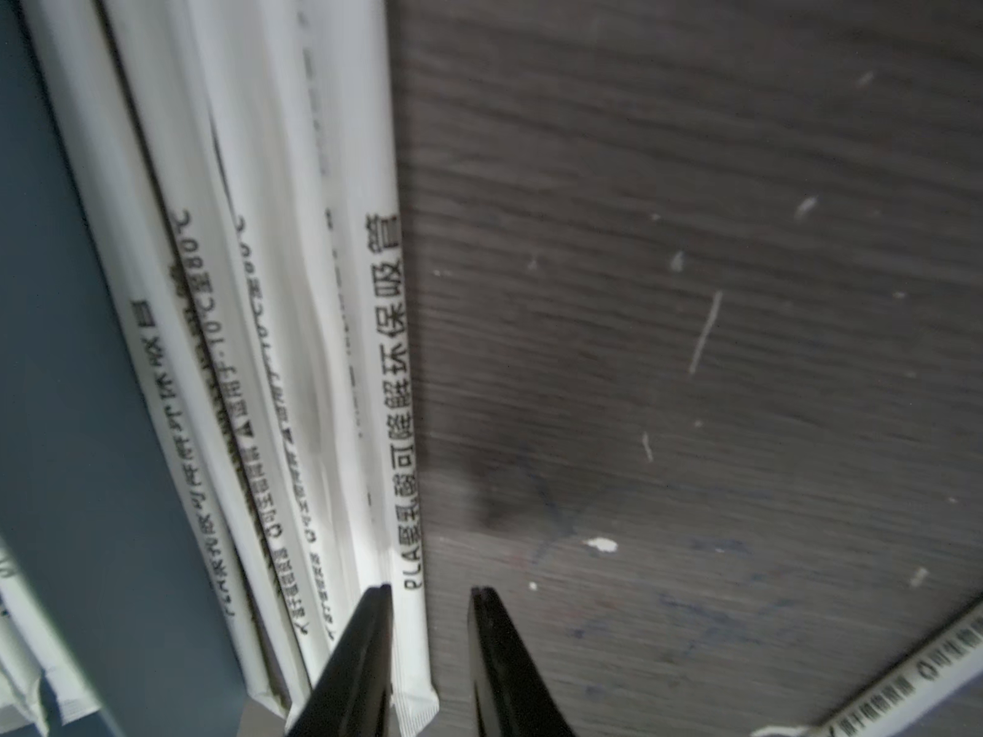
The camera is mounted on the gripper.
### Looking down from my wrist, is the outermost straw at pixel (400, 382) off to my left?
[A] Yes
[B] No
[A]

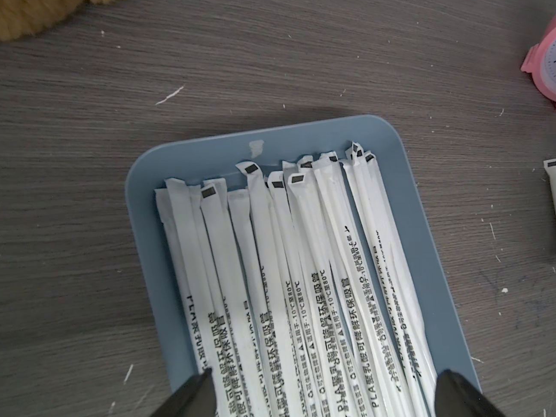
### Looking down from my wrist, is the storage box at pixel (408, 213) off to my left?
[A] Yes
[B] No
[B]

